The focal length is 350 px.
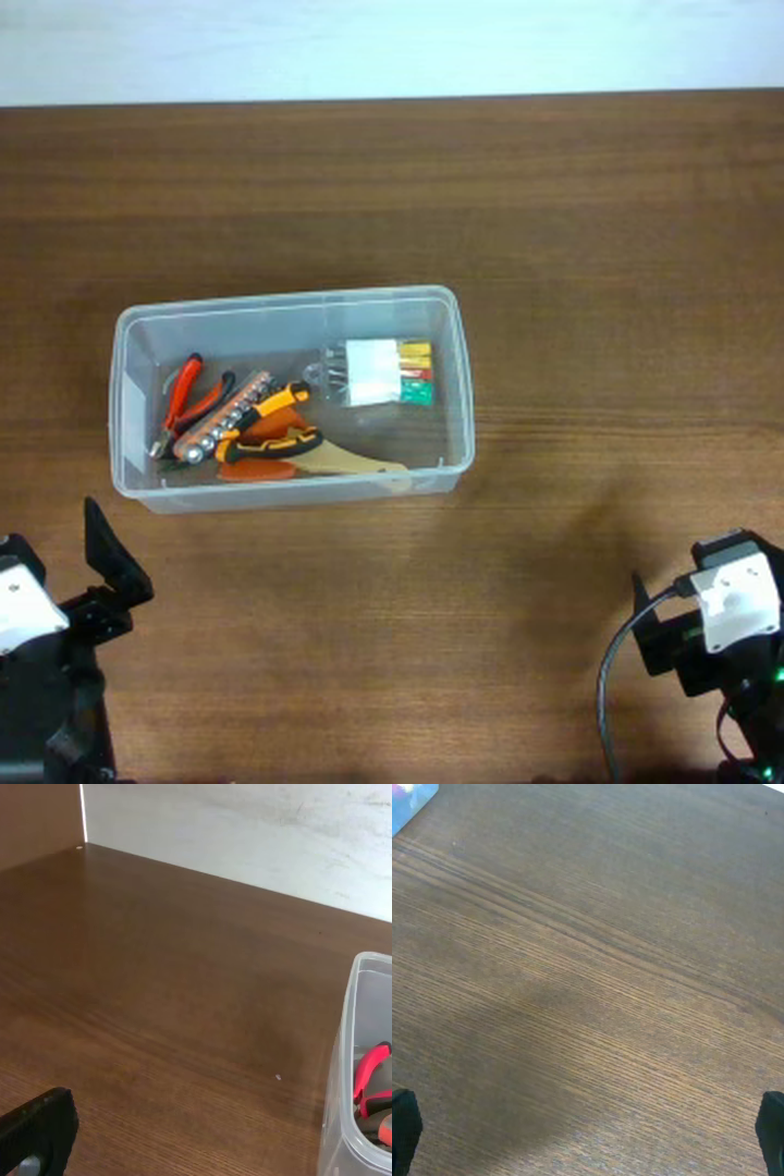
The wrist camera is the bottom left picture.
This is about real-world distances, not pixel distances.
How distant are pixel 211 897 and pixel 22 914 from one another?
269 millimetres

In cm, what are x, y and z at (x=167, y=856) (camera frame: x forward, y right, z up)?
(68.2, -5.2, 23.4)

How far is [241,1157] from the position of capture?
0.805 feet

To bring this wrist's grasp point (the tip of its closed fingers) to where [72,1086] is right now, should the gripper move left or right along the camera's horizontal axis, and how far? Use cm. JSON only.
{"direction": "left", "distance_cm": 10.7}

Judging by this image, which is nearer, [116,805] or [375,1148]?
[375,1148]

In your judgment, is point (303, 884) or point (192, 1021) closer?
point (192, 1021)

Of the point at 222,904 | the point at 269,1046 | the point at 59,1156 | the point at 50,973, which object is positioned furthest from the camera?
the point at 222,904

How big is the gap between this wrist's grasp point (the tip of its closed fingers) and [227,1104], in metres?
0.20

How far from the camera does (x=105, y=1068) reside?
11.96 inches

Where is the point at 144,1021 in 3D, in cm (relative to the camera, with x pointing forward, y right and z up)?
(34.9, -4.8, -3.9)

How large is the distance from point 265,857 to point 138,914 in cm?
24.1

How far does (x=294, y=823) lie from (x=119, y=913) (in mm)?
306

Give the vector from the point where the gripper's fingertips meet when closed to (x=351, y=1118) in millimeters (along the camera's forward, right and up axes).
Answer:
(66, 62, -33)

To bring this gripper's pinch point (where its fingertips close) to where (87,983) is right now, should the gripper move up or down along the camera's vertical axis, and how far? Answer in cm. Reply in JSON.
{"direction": "up", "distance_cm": 3.0}

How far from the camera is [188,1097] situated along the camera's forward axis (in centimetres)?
28.4

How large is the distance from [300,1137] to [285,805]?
1.594ft

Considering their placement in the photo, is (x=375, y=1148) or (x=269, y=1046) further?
(x=269, y=1046)

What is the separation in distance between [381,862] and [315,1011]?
0.998ft

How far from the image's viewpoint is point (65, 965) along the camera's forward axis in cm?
41.4

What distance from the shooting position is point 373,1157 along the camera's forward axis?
145 mm

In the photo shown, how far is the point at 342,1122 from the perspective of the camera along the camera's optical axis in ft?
0.53

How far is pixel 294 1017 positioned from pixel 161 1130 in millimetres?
177

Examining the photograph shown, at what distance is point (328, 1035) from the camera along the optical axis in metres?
0.34

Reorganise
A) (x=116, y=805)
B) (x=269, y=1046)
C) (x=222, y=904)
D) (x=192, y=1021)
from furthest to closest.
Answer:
1. (x=116, y=805)
2. (x=222, y=904)
3. (x=192, y=1021)
4. (x=269, y=1046)

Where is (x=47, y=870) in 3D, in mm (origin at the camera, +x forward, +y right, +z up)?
(620, -242, 181)

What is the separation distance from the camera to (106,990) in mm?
383

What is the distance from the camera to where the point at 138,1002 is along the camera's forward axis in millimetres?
371
